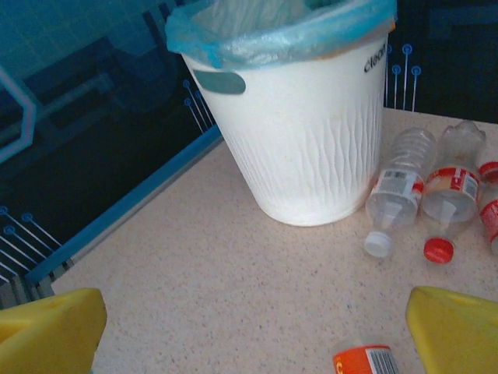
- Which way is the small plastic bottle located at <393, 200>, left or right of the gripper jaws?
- Right
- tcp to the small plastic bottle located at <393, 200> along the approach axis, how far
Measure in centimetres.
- 29 centimetres
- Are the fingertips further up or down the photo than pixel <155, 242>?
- Down
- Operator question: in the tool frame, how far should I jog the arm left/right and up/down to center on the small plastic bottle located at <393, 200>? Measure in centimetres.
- Right by 19 centimetres; down by 12 centimetres
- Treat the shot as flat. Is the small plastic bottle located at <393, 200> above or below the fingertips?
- Above
